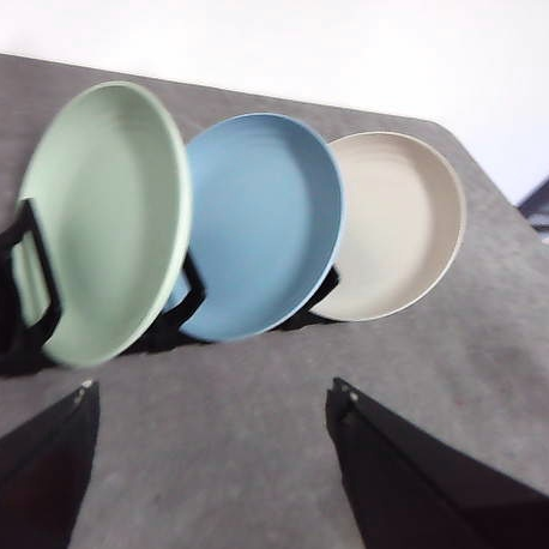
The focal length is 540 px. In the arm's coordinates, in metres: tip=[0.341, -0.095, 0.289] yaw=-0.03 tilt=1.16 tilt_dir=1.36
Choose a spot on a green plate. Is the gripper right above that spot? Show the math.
Green plate: pixel (106, 182)
Where the gripper would land: below the image
Error right in the image ≈ -0.027 m
Error up in the image ≈ 0.280 m
Image right, in the arm's axes = (cos(yaw), sin(yaw)) = (cos(-0.03), sin(-0.03)) = (1.000, -0.030)
Image up, in the arm's axes = (-sin(yaw), cos(yaw)) = (0.030, 1.000)
Move = error right * image right + error up * image up = -0.027 * (1.000, -0.030) + 0.280 * (0.030, 1.000) = (-0.019, 0.281) m
Goal = tip + move = (0.341, -0.095) + (-0.019, 0.281) = (0.322, 0.186) m
Distance to move = sqrt((-0.019)^2 + 0.281^2) = 0.282 m
Lined up (within 0.02 m)? 0.282 >= 0.02, so no
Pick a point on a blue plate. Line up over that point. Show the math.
Blue plate: pixel (269, 203)
Where the gripper would land: below the image
Error right in the image ≈ 0.112 m
Error up in the image ≈ 0.312 m
Image right, in the arm's axes = (cos(yaw), sin(yaw)) = (cos(-0.03), sin(-0.03)) = (1.000, -0.030)
Image up, in the arm's axes = (-sin(yaw), cos(yaw)) = (0.030, 1.000)
Move = error right * image right + error up * image up = 0.112 * (1.000, -0.030) + 0.312 * (0.030, 1.000) = (0.121, 0.309) m
Goal = tip + move = (0.341, -0.095) + (0.121, 0.309) = (0.462, 0.214) m
Distance to move = sqrt(0.121^2 + 0.309^2) = 0.332 m
Lined up before the move (within 0.02 m)? 0.332 >= 0.02, so no
